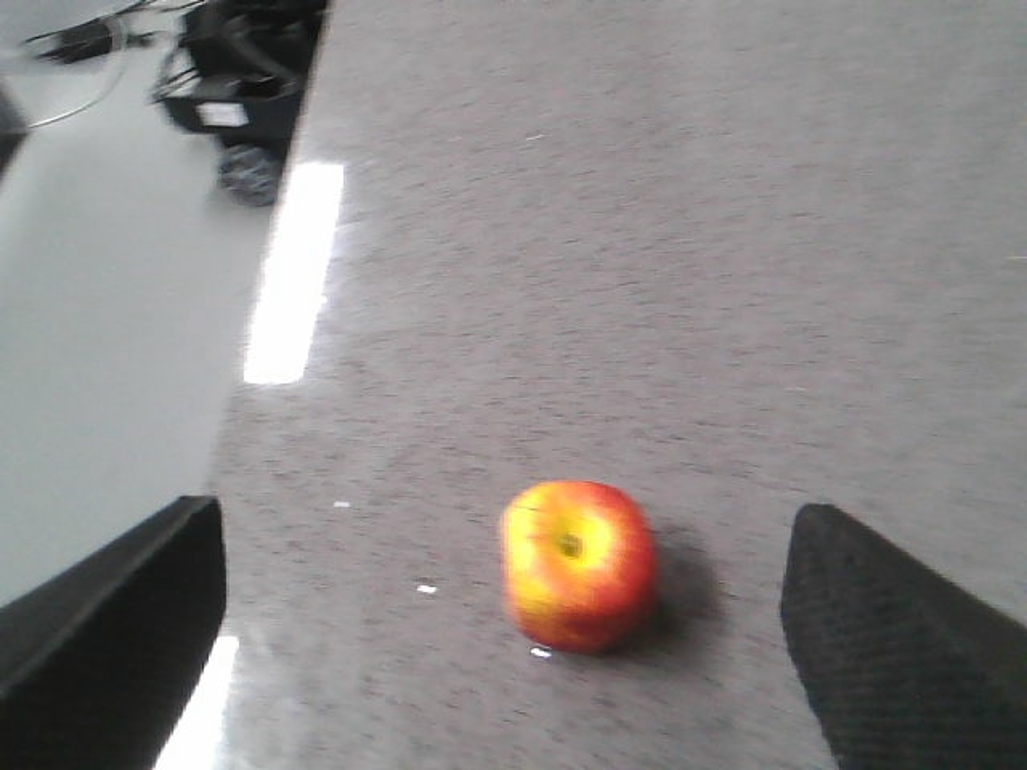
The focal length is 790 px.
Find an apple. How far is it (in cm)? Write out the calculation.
Pixel: (580, 549)
Opposite edges: (579, 482), (579, 652)
Size in pixels = 652 − 482 = 170 px
Real size ≈ 7.1 cm
Depth = focal length × real size / size in pixels = 790 × 7.1 / 170 = 33.0 cm
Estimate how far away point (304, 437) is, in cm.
45.2
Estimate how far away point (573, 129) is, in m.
0.606
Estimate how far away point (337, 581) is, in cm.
39.8
